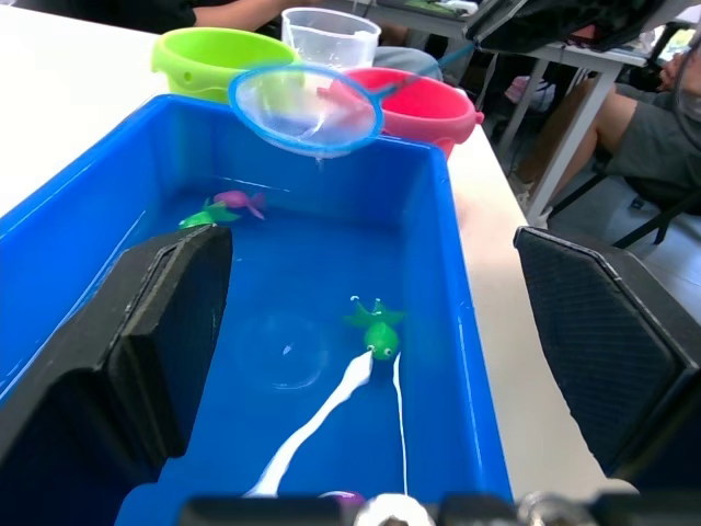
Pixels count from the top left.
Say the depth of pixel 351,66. 41.9 cm.
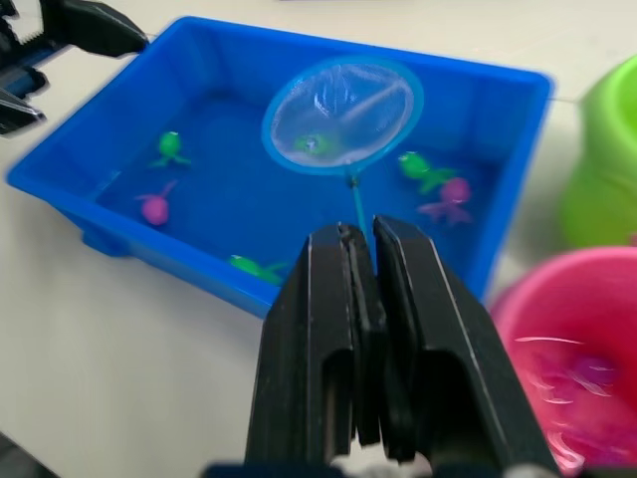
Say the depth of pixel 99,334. 26.8 cm.
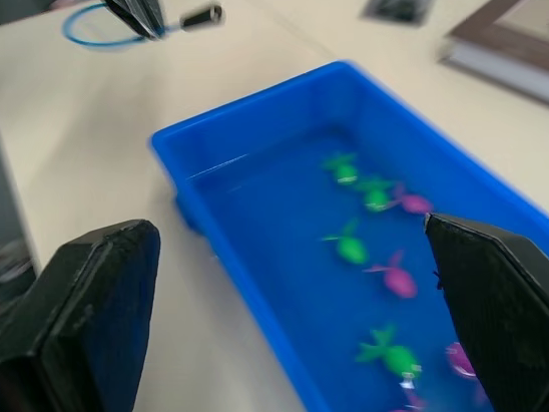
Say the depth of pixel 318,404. 17.7 cm.
